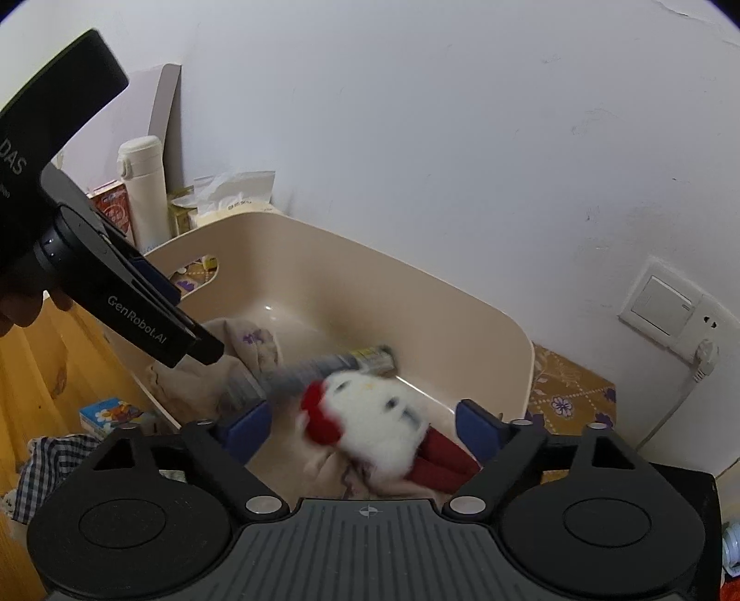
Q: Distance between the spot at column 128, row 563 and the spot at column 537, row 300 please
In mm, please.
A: 420 mm.
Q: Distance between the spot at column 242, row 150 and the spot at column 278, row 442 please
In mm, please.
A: 443 mm.
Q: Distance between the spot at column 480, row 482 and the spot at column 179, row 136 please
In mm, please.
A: 712 mm.
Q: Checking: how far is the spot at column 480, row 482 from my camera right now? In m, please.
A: 0.064 m.
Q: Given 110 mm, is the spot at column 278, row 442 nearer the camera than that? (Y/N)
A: N.
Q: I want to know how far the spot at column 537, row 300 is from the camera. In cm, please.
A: 37.5 cm.
